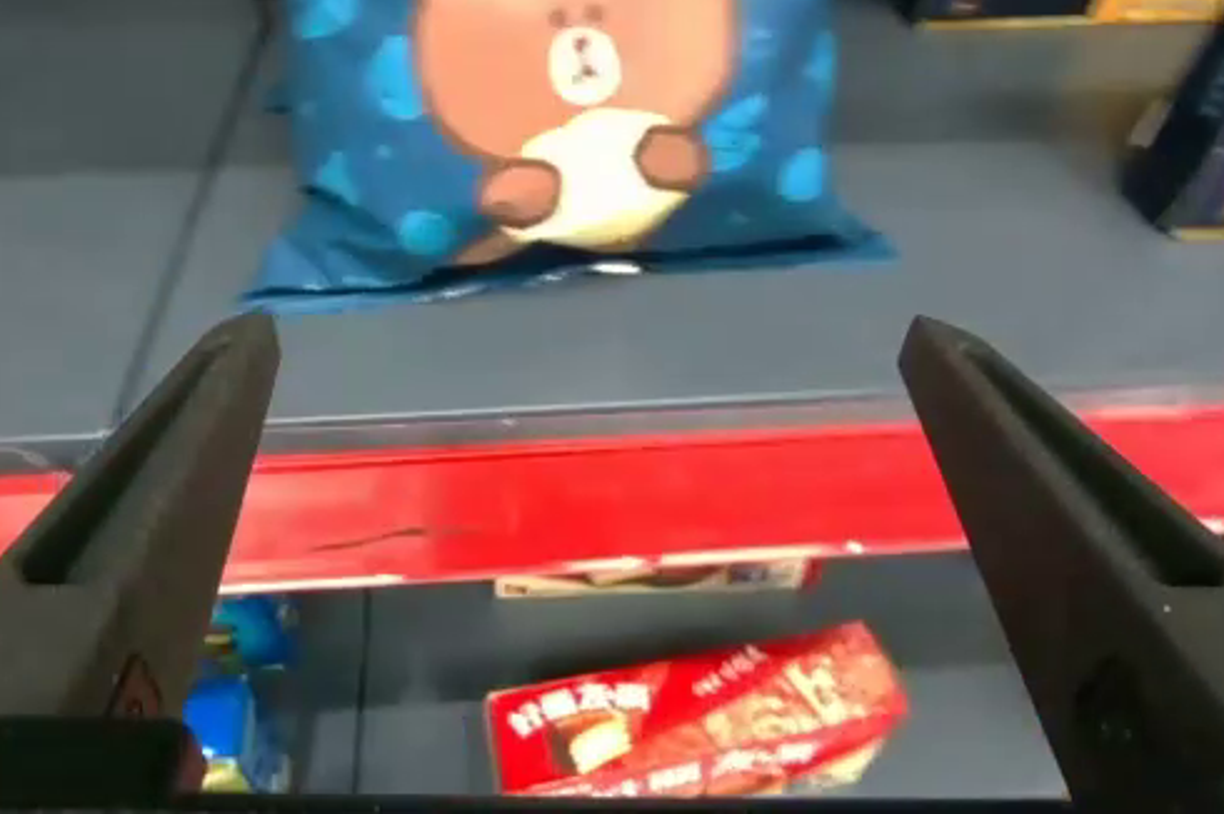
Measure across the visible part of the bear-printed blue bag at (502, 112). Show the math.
True size ≈ 16.9 cm
Edges: (291, 112), (828, 112)
Size in the image = 828 - 291 = 537 px
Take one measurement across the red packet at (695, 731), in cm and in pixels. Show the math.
True size ≈ 25.9 cm
Edges: (498, 770), (903, 691)
Size in the image = √((903 - 498)² + (770 - 691)²) = 413 px
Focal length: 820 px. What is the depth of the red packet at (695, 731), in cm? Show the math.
Depth = focal length · true size / size in the image = 820 · 25.9 / 413 = 51.4 cm
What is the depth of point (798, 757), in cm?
51.4
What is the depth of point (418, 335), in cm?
25.8
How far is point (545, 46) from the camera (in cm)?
22.5
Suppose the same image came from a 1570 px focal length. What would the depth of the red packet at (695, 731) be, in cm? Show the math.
Depth = focal length · true size / size in the image = 1570 · 25.9 / 413 = 98.5 cm
